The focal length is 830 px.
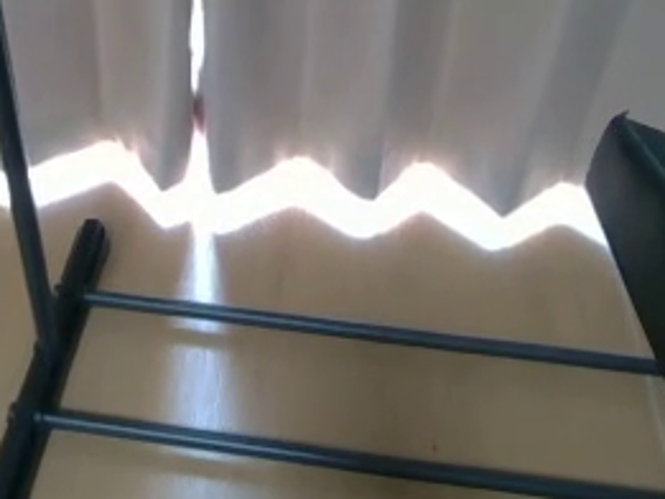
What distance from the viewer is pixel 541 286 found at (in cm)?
106.1

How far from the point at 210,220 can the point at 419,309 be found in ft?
0.96

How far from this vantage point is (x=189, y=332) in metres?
0.95

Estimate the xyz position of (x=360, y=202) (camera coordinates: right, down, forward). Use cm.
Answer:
(3.2, -6.4, 109.9)

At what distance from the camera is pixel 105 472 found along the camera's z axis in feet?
2.67

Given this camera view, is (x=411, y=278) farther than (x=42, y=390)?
Yes

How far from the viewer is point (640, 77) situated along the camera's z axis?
924mm

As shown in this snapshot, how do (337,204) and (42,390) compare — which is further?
(337,204)

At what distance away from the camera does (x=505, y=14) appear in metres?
0.90

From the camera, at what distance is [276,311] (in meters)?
1.00

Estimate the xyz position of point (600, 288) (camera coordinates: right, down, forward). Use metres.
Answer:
(0.321, 0.045, 1.067)

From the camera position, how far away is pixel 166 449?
839mm

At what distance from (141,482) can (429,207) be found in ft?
1.67

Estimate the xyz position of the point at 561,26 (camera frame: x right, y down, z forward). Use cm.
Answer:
(23.8, -23.8, 89.6)

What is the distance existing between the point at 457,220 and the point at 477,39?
0.852 ft

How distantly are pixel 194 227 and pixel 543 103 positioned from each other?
0.46 m

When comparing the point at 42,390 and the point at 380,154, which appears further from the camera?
the point at 380,154

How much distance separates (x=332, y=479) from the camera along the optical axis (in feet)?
2.79

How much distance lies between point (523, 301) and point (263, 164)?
36.4 centimetres

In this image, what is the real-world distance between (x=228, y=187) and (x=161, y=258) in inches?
5.39

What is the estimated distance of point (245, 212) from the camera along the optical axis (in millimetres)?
1101
